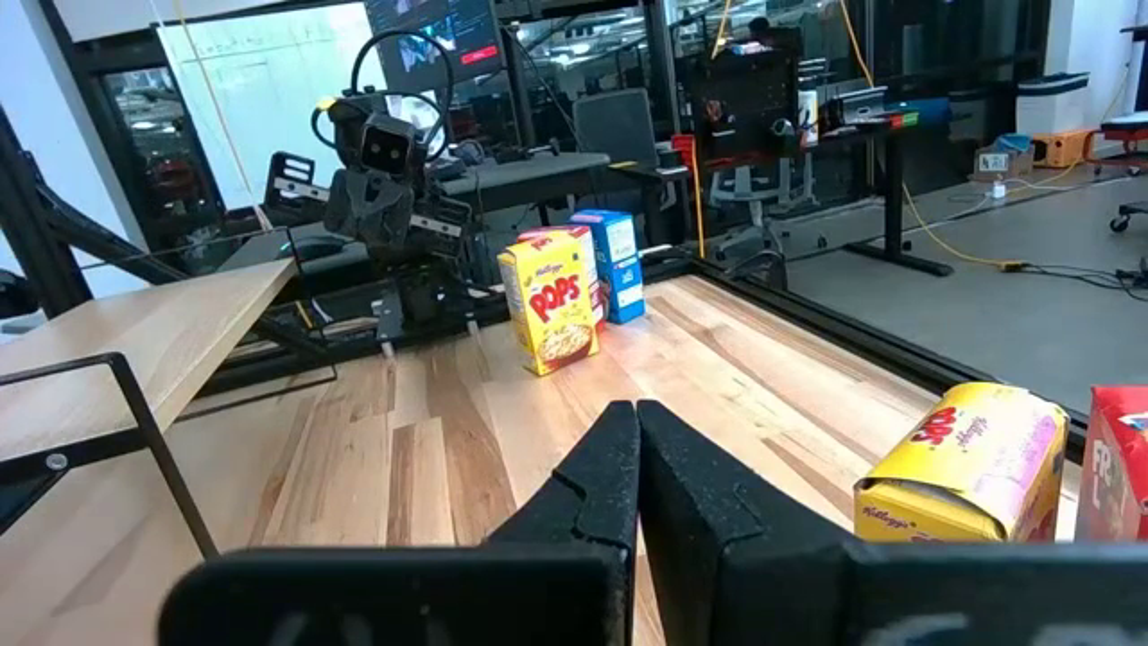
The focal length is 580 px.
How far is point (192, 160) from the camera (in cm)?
271.9
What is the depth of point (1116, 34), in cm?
361.5
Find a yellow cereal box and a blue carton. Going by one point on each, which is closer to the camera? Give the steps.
Yellow cereal box: at (540, 262), depth ≈ 57.0 cm
Blue carton: at (612, 223), depth ≈ 65.1 cm
Comparison: 57.0 < 65.1
Closer: yellow cereal box
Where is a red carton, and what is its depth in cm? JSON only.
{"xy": [1114, 478], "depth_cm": 18.8}
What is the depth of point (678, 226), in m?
2.96
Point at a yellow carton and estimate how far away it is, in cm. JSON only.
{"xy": [962, 485], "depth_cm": 16.7}
